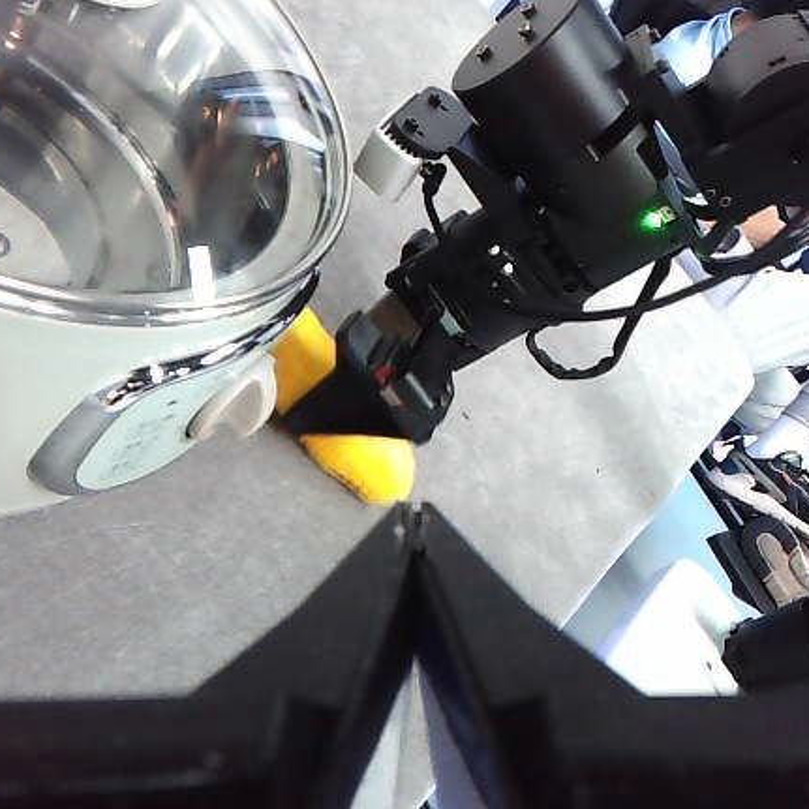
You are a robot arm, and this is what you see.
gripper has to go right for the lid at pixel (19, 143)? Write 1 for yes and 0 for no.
0
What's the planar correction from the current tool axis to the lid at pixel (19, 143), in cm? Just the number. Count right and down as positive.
[-17, -3]
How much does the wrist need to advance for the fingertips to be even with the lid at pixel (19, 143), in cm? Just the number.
26
